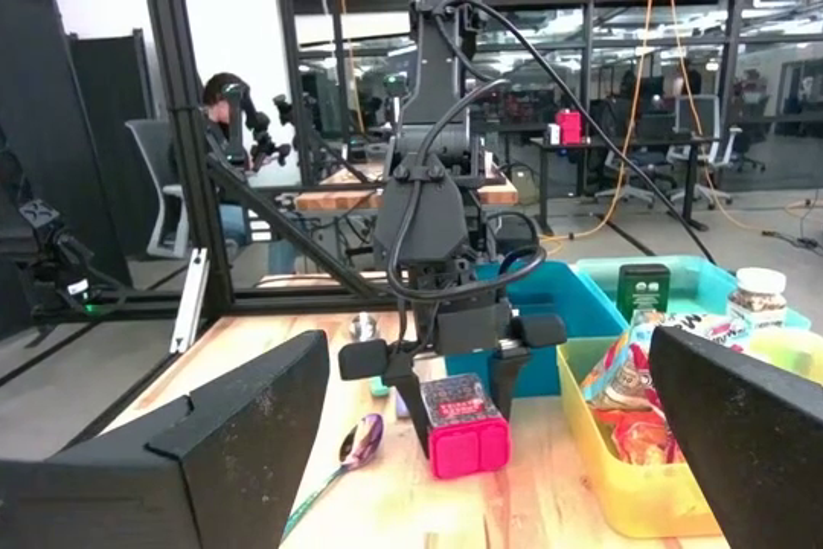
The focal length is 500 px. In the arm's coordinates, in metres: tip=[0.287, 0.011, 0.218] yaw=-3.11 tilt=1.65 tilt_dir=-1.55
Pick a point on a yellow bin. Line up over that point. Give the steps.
Yellow bin: at (651, 497)
Spot straight below the gripper: below the picture
Gap right in the picture: about 0.105 m
Gap up in the picture: about 0.170 m
Picture right, in the arm's axes = (cos(yaw), sin(yaw)) = (cos(-3.11), sin(-3.11)) = (-1.000, -0.032)
Picture up, in the arm's axes = (-sin(yaw), cos(yaw)) = (0.032, -1.000)
Move = gap right * picture right + gap up * picture up = 0.105 * (-1.000, -0.032) + 0.170 * (0.032, -1.000) = (-0.100, -0.173) m
Target = tip + move = (0.287, 0.011) + (-0.100, -0.173) = (0.187, -0.162) m
Length of the move = sqrt((-0.100)^2 + (-0.173)^2) = 0.200 m
Already lined up (within 0.02 m)? 0.200 >= 0.02, so no
